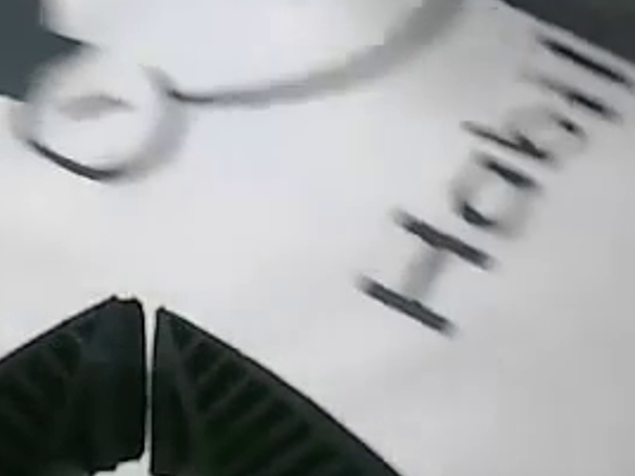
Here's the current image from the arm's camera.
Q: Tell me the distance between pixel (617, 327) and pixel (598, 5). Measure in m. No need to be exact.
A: 0.07 m
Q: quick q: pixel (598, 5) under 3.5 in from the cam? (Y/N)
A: N
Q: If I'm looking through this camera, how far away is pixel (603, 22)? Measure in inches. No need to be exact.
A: 8 in
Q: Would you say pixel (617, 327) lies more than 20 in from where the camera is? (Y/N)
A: N
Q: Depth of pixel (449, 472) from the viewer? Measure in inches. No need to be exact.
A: 9 in
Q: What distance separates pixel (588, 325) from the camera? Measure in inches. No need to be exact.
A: 9 in
